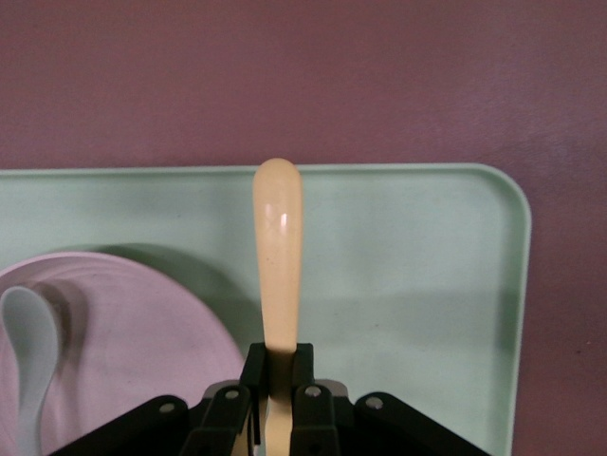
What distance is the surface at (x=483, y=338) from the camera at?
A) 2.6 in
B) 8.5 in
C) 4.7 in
B
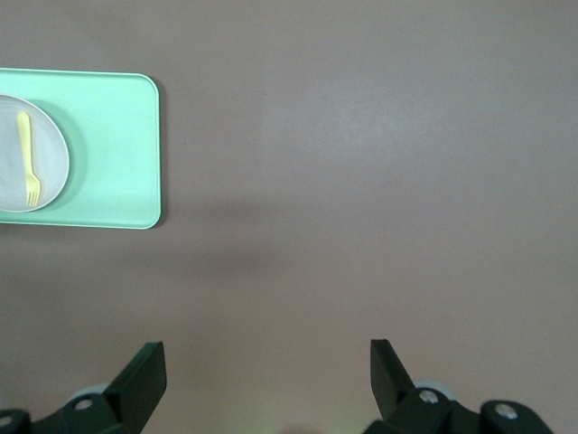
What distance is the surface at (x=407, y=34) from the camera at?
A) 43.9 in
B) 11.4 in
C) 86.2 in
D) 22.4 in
D
